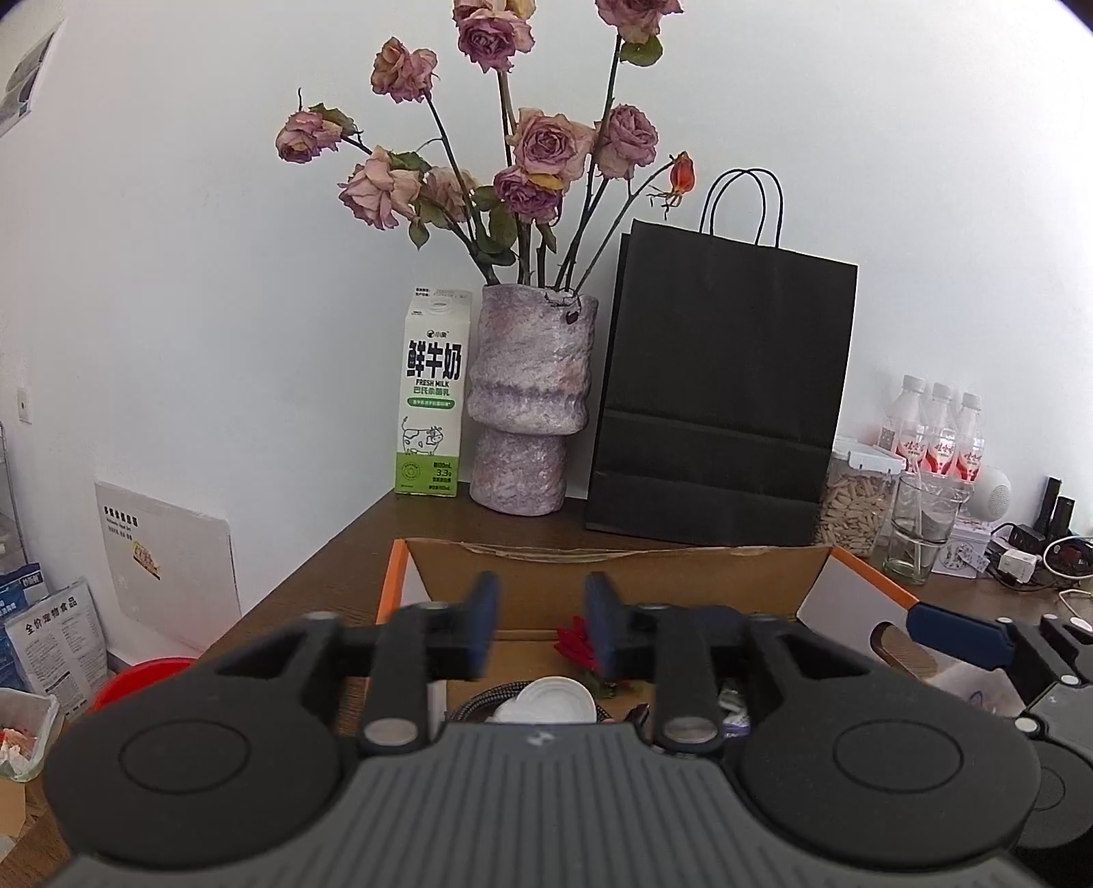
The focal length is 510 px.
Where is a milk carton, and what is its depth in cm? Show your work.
Pixel: (438, 319)
Edges: (424, 494), (439, 289)
Span in pixels = √((439 − 424)² + (494 − 289)²) = 206 px
True span ≈ 23.1 cm
Depth = focal length × true span / span in pixels = 510 × 23.1 / 206 = 57.2 cm
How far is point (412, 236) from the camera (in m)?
0.440
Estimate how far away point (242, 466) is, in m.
0.709
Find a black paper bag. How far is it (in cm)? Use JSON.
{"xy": [730, 337], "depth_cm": 48.8}
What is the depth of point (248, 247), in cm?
62.4
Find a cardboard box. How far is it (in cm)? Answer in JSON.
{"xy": [825, 587], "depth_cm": 35.2}
